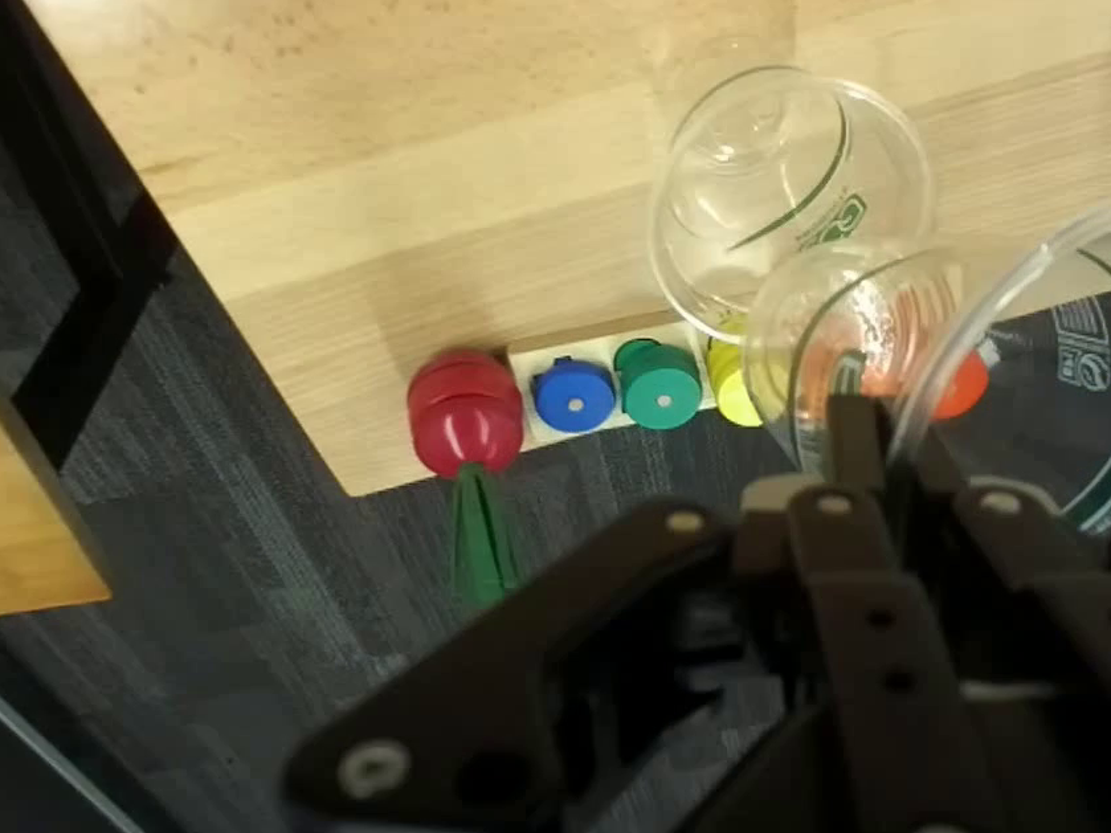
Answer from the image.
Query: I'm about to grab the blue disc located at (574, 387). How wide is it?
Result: My estimate is 4 centimeters.
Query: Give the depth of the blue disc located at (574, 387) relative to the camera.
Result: Depth: 44 centimeters.
